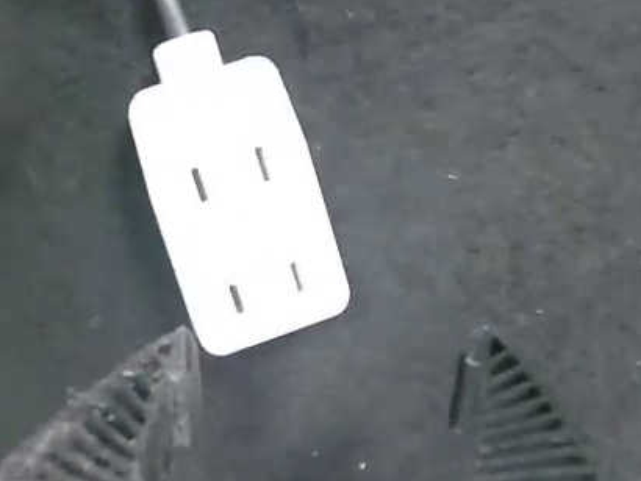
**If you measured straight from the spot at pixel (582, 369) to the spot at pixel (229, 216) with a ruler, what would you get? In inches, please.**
It's about 4 inches.

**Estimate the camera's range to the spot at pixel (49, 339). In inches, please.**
Approximately 6 inches.

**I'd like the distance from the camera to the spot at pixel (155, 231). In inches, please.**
6 inches or so.

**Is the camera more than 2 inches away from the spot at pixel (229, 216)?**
yep

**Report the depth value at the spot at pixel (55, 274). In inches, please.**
Roughly 5 inches.

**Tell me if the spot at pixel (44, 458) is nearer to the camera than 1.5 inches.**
nope

